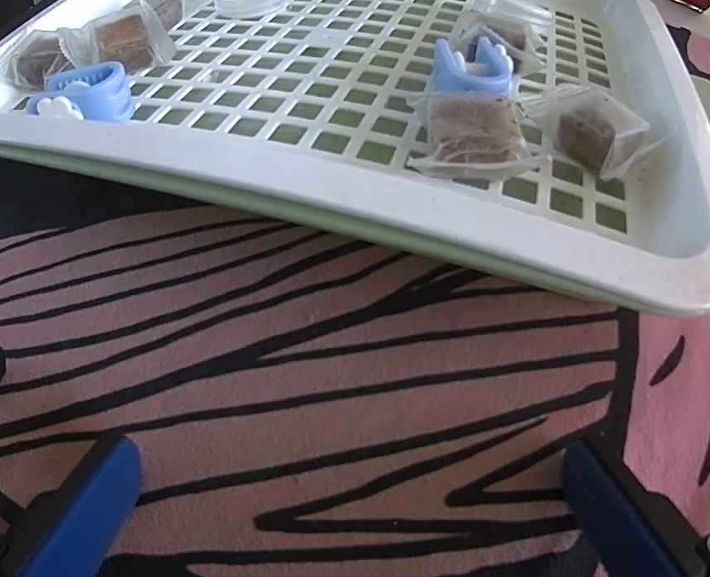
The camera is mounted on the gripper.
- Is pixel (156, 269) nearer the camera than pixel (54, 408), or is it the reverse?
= pixel (54, 408)
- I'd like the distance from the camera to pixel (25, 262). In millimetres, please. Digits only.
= 149
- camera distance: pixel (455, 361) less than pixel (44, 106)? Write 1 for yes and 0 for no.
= 1
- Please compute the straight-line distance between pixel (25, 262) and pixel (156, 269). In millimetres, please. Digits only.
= 54
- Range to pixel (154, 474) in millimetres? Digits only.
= 109
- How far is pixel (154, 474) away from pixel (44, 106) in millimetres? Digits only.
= 136
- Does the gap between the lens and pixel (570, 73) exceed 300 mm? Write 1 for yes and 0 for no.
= 0
